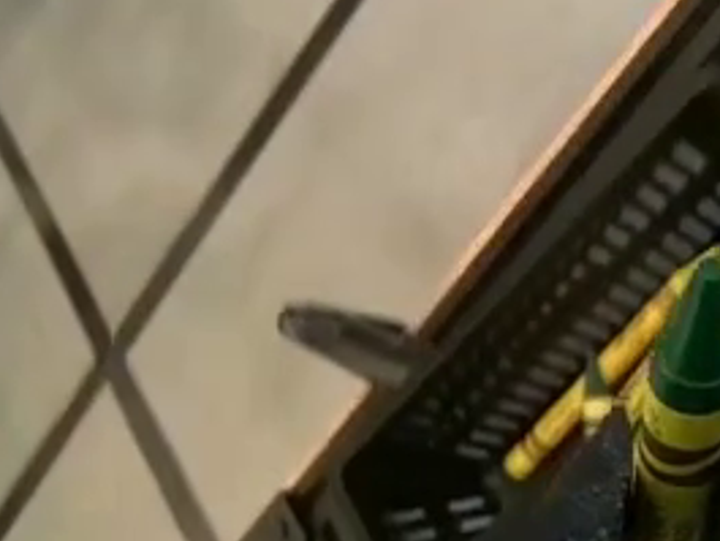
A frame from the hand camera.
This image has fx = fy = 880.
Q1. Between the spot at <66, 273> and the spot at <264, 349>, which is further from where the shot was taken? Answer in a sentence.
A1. Of the pair the spot at <264, 349> and the spot at <66, 273>, the one farther out is the spot at <66, 273>.

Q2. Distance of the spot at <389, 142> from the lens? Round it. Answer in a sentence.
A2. The range from the camera to the spot at <389, 142> is 5 feet.

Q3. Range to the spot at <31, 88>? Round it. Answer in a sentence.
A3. From the lens, the spot at <31, 88> is about 8 feet away.

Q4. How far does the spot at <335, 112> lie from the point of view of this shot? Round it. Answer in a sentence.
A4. From the viewpoint of this photo, the spot at <335, 112> is 5 feet away.

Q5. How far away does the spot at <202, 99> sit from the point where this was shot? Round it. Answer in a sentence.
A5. Looking through the camera, the spot at <202, 99> is about 6 feet away.

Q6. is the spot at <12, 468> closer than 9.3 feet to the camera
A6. Yes

